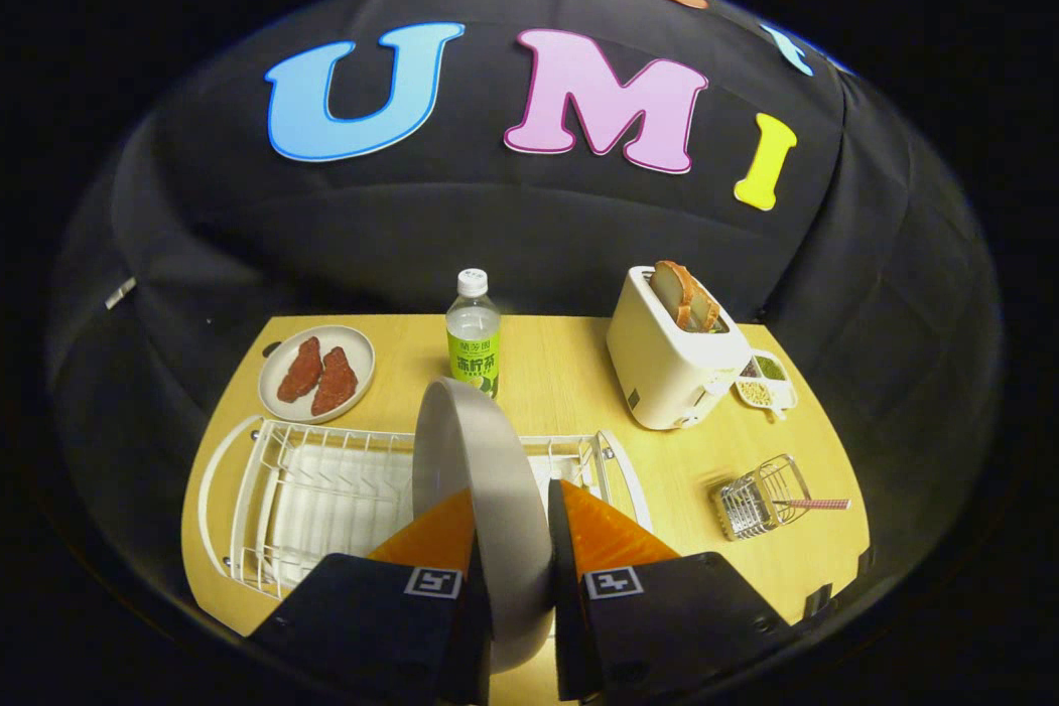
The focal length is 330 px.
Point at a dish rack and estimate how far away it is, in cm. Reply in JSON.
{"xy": [325, 485], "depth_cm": 30.9}
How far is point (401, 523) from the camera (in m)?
0.29
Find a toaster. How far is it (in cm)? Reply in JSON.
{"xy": [679, 365], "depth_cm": 33.9}
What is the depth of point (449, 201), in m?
0.47
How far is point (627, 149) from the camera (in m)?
0.43
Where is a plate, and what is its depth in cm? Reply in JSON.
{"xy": [344, 336], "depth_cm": 49.3}
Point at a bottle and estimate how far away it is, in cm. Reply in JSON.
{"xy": [474, 314], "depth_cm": 33.6}
